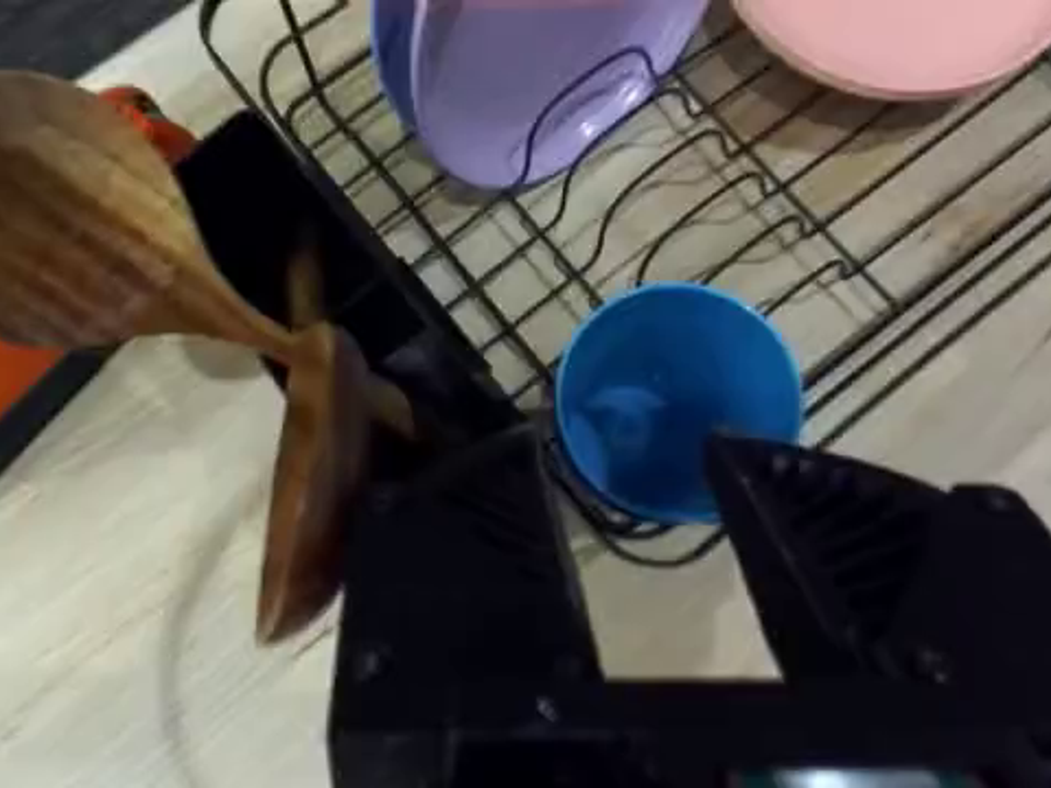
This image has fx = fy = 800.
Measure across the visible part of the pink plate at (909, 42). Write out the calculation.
True span ≈ 12.4 cm
Edges: (767, 50), (1045, 50)
Apparent span = 1045 - 767 = 278 px
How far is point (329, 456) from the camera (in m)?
0.157
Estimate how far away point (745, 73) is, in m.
0.422
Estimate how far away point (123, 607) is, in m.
0.376
